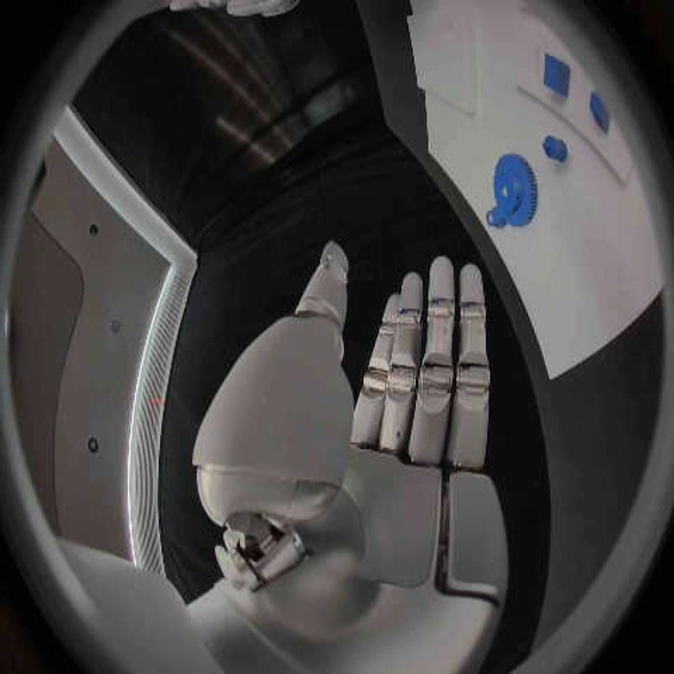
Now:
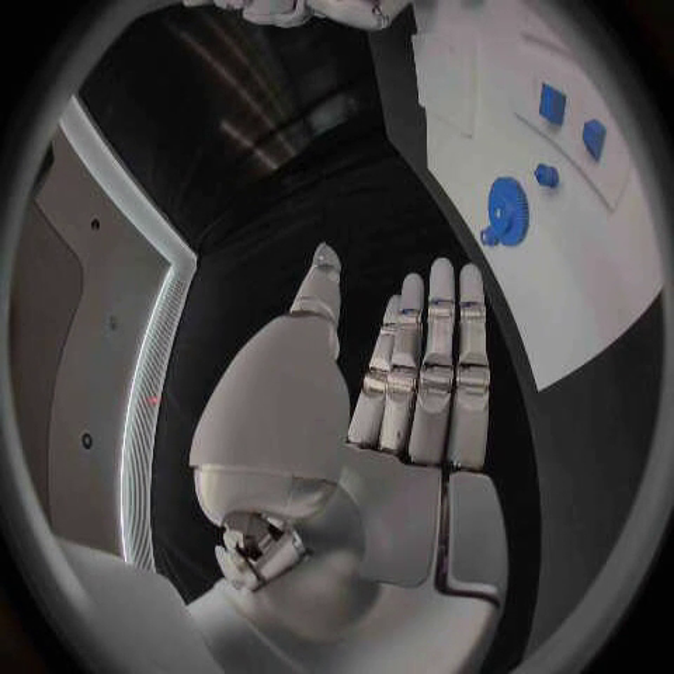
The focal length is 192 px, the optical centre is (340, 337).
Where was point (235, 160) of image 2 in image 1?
[231, 156]
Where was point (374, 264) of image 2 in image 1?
[375, 254]
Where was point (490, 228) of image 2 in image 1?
[497, 208]
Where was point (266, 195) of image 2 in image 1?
[264, 190]
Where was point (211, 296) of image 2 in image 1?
[212, 294]
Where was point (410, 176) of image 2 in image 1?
[411, 163]
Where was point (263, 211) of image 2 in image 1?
[262, 205]
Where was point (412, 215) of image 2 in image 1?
[413, 203]
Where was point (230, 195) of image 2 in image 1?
[229, 192]
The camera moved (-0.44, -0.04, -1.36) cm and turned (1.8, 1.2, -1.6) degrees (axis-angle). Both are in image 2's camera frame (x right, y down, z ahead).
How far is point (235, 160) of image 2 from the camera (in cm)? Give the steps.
In image 1: (231, 156)
Lens distortion: too large to triangulate
Depth ≈ 88.4 cm
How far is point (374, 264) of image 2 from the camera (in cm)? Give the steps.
In image 1: (375, 254)
Lens distortion: too large to triangulate
Depth ≈ 74.7 cm
